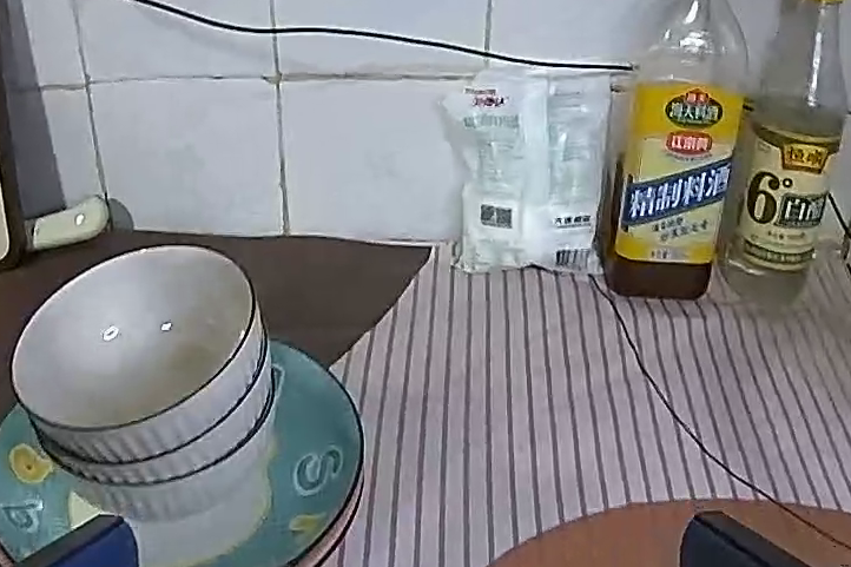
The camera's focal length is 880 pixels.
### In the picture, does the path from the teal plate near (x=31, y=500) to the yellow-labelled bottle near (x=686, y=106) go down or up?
up

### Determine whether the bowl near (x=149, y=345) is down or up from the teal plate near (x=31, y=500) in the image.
up

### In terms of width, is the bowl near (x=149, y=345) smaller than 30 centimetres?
yes

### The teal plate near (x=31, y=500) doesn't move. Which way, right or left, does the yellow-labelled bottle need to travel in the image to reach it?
left

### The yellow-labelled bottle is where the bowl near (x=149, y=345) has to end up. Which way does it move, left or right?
right

